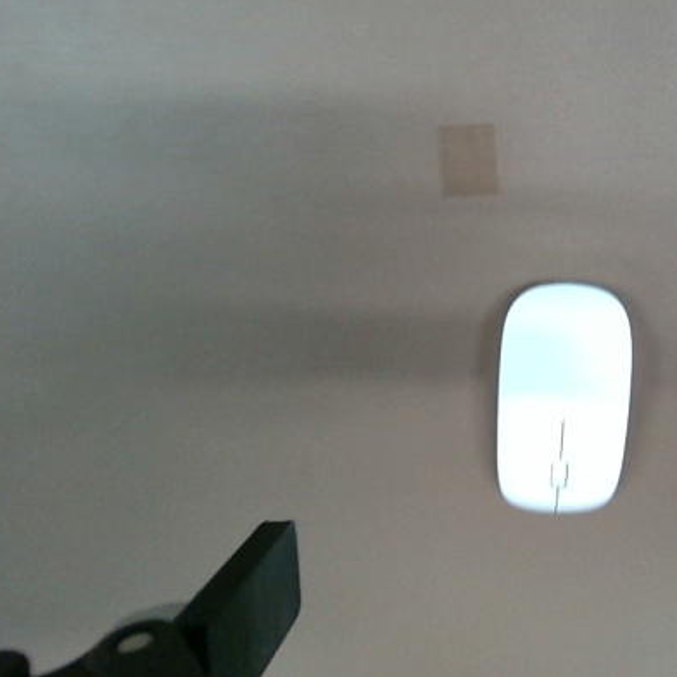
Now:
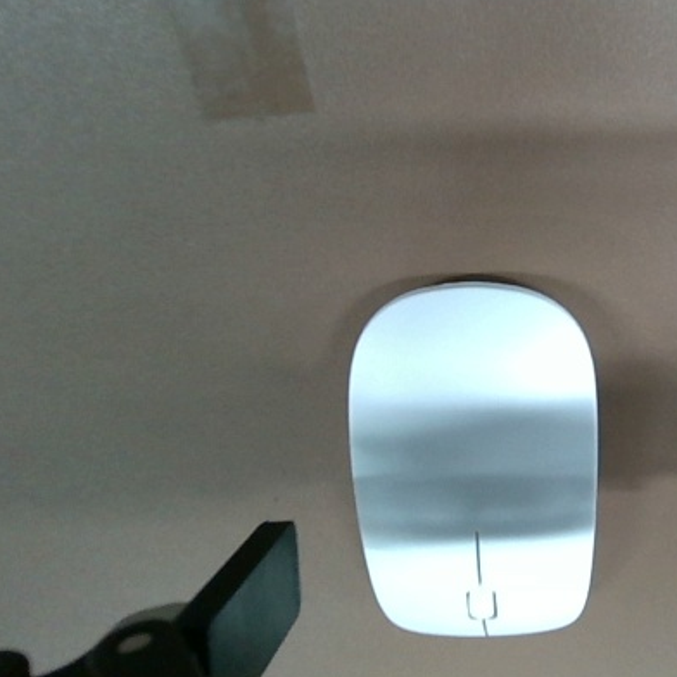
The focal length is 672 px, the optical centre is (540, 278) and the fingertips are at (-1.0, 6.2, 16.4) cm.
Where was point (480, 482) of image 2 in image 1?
[567, 392]
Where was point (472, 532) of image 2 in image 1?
[560, 419]
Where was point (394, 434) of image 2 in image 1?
[524, 360]
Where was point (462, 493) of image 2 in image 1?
[557, 396]
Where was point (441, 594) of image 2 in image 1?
[536, 466]
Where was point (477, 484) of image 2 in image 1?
[565, 392]
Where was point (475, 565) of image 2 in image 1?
[559, 442]
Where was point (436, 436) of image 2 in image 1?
[546, 362]
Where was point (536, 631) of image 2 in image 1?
[584, 509]
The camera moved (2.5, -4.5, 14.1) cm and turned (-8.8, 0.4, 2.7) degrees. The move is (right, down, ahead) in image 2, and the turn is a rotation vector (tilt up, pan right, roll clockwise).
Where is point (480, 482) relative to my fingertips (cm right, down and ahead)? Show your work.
In image 1: (567, 392)
Lens distortion: small
Without the rotation = (567, 392) rotated by (8.8, -0.4, -2.7) degrees = (565, 286)
Parallax in y = 286 - 482 = -196 px
Pixels from centre = 286 - 278 = 8 px
Depth = (focal length * move down - pixels from centre * move ahead) / parallax = (672 * (-4.5) - 8 * 14.1) / (-196) = (-3024 - 112.8) / (-196) = -3136.8 / (-196) = 16.0 cm
Right of the camera = (x - centre x) * depth / focal length = (480 - 540) * 16.0 / 672 = -1.4 cm
Down from the camera = (y - centre y) * depth / focal length = (482 - 278) * 16.0 / 672 = 4.9 cm
Offset = (right, down, depth) - fingertips = (-1.4, 4.9, 16.0) - (-1.0, 6.2, 16.4) = (-0.4, -1.3, -0.4) cm
Would the fingertips close on that exact spot? maybe
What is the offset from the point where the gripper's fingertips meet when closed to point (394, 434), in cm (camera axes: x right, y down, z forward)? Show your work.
In image 1: (524, 360)
Lens distortion: small
Without the rotation = (524, 360) rotated by (8.8, -0.4, -2.7) degrees = (521, 257)
Parallax in y = 257 - 434 = -177 px
Pixels from centre = 257 - 278 = -21 px
Depth = (focal length * move down - pixels from centre * move ahead) / parallax = (672 * (-4.5) - (-21) * 14.1) / (-177) = (-3024 - (-296.1)) / (-177) = -2727.9 / (-177) = 15.4 cm
Right of the camera = (x - centre x) * depth / focal length = (394 - 540) * 15.4 / 672 = -3.3 cm
Down from the camera = (y - centre y) * depth / focal length = (434 - 278) * 15.4 / 672 = 3.6 cm
Offset = (right, down, depth) - fingertips = (-3.3, 3.6, 15.4) - (-1.0, 6.2, 16.4) = (-2.3, -2.6, -1.0) cm
Would the fingertips close on that exact spot? no
